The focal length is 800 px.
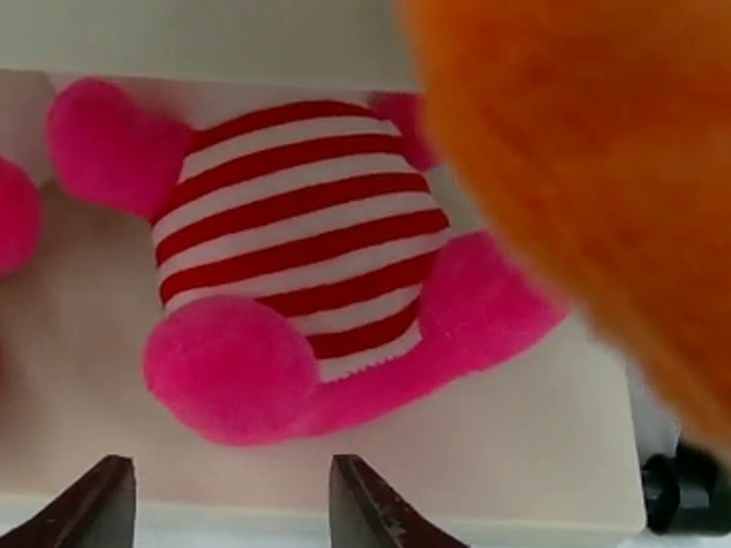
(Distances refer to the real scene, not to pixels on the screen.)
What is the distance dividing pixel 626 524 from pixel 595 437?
0.027 m

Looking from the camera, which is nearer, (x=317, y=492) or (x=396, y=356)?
(x=396, y=356)

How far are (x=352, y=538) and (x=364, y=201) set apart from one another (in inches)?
4.15

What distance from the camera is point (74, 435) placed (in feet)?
0.760

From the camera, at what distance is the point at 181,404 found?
0.588ft

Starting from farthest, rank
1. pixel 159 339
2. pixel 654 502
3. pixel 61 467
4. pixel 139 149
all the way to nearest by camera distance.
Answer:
pixel 654 502 → pixel 61 467 → pixel 139 149 → pixel 159 339

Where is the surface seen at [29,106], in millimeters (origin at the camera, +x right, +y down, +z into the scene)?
(-96, -48, 223)

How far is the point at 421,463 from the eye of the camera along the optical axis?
24.1 centimetres

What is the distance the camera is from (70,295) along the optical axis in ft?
0.828

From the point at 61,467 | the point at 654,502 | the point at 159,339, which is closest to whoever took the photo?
the point at 159,339

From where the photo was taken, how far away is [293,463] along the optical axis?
235 mm

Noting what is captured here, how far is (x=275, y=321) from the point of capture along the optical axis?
0.179 metres

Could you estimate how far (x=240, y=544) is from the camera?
24.7 centimetres

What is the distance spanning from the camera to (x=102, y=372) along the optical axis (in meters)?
0.242

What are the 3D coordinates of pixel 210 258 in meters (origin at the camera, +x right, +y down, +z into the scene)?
(-0.039, -0.004, 0.200)

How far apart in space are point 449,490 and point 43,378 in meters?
0.131

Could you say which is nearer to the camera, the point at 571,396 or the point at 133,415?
the point at 133,415

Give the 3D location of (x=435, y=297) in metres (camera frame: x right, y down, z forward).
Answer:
(0.017, 0.006, 0.207)

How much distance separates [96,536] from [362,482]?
0.140ft

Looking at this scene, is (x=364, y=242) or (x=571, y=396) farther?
(x=571, y=396)

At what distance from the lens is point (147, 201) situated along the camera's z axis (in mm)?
209

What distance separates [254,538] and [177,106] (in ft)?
0.446

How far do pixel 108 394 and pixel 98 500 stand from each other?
0.137 m
